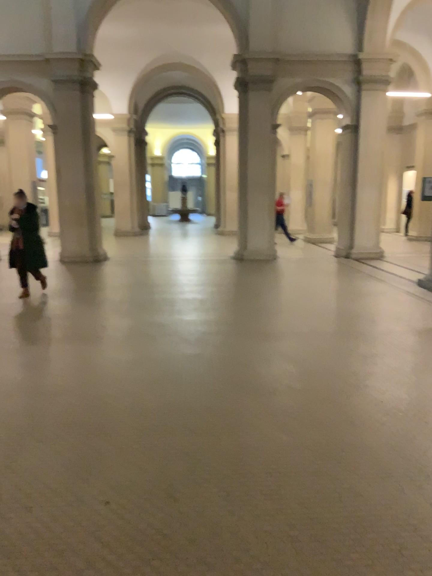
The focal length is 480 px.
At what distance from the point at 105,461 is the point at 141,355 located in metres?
1.81

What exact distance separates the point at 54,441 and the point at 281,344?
2544 mm

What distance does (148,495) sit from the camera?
8.18 feet

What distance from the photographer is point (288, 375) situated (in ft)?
13.4

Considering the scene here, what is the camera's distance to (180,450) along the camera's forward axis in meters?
2.92

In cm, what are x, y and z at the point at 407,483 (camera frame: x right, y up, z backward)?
(104, -109, -260)

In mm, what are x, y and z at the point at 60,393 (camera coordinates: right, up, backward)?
(-1193, -867, -3727)

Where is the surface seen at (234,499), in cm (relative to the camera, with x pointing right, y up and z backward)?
(10, -111, -246)

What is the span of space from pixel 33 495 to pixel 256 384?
6.27 feet

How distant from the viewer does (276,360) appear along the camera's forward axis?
4461 mm

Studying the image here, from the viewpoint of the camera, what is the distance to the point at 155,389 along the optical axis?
3.81 metres

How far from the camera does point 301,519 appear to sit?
231 cm

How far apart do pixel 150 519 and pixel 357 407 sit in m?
1.80

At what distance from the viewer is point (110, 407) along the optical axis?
3.49 m

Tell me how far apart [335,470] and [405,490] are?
369 mm

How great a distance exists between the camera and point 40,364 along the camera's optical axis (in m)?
4.36

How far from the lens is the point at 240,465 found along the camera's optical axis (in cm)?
276
